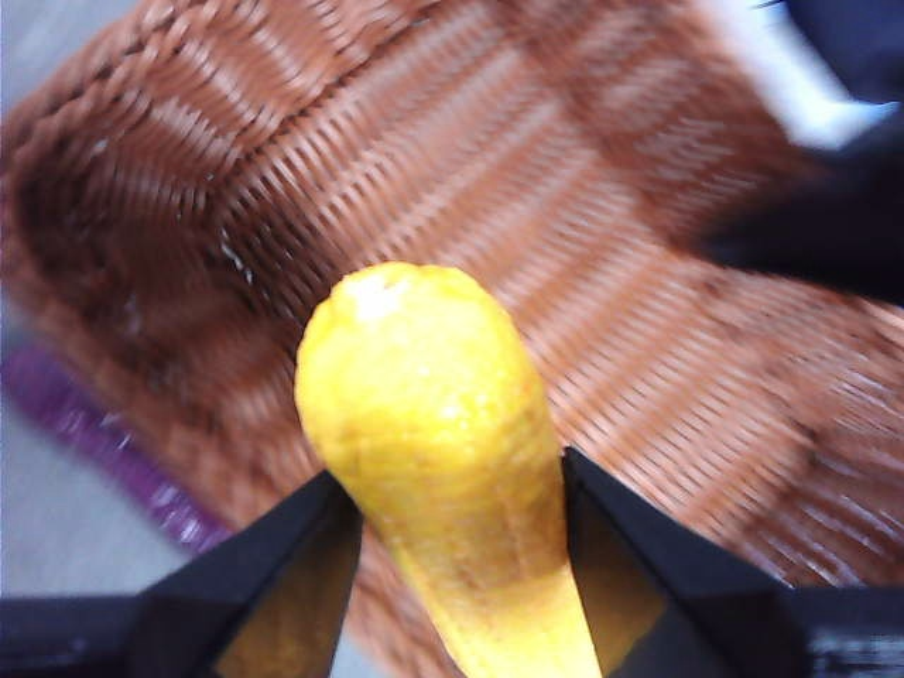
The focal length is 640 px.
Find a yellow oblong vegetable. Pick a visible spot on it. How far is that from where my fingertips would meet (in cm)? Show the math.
Where the fingertips would meet: at (462, 469), depth ≈ 13.3 cm
Yellow oblong vegetable: at (430, 451), depth ≈ 9.2 cm
Ahead = object depth − fingertip depth = 9.2 − 13.3 = -4.1 cm
Right of the fingertips ≈ -0.5 cm
Down from the fingertips ≈ -1.1 cm
Straight-line distance = √(ahead² + right² + down²) = √((-4.1)² + (-0.5)² + (-1.1)²) = 4.3 cm
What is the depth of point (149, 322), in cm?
21.7
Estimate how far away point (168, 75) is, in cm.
21.1
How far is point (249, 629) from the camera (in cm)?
7.6
